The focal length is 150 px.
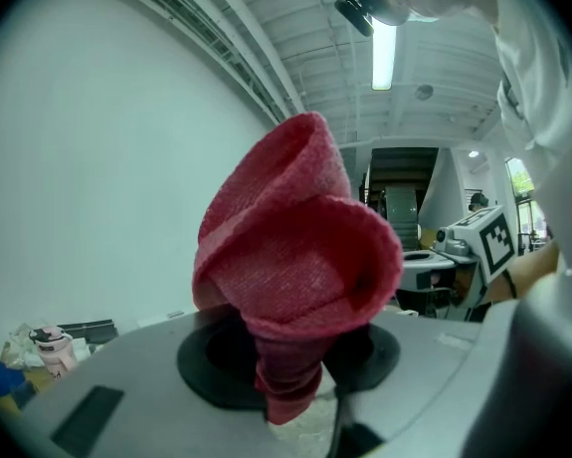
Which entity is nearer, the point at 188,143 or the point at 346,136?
the point at 188,143

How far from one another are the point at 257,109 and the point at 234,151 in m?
0.840

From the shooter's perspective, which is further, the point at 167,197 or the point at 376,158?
the point at 376,158

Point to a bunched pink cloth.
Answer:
(300, 258)

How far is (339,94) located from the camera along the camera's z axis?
147.6 cm

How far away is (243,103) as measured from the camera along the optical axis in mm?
1315

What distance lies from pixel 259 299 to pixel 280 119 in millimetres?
2235

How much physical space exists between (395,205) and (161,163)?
285.4 cm

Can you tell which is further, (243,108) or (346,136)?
(346,136)

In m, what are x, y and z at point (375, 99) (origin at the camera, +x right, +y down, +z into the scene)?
(1.219, -1.729, 1.445)

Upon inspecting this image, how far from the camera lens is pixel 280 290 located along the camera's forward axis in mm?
72

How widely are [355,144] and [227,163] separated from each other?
2250 mm

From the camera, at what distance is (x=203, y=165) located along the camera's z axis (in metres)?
0.981

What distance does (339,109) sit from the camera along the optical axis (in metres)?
1.727

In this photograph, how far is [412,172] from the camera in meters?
2.463

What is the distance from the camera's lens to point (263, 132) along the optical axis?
5.640 feet

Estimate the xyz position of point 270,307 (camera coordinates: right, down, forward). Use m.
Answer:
(-0.008, 0.040, 0.072)

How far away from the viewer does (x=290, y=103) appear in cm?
142.4
